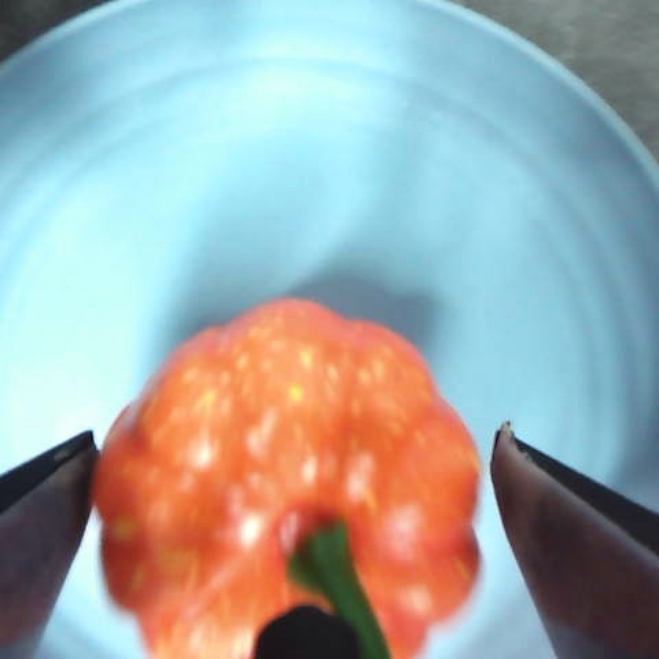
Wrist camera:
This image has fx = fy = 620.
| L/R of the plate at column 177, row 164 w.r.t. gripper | left |
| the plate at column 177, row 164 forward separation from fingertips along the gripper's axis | 2.0 in |
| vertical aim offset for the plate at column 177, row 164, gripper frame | up: 2.1 in |
